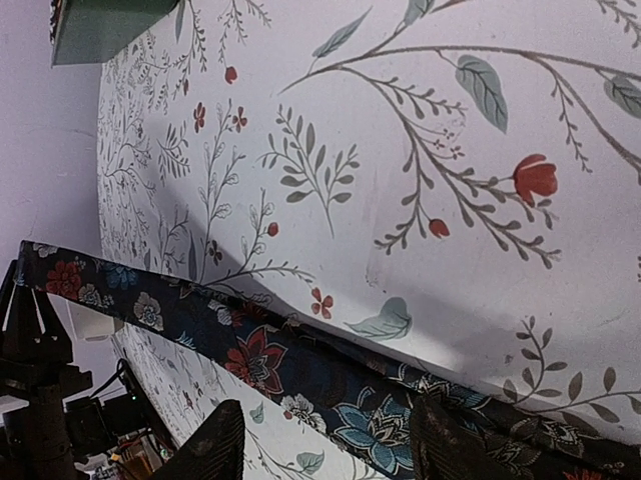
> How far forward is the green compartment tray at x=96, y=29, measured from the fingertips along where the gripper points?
About 19.5 cm
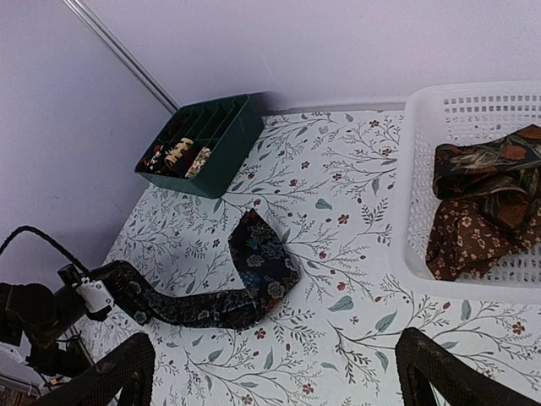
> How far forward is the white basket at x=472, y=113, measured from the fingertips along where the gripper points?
About 25.8 cm
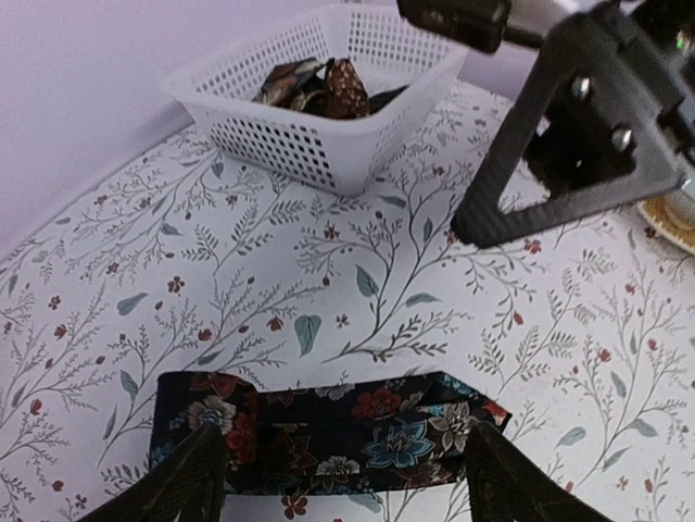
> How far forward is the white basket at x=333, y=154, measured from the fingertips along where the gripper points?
About 23.0 cm
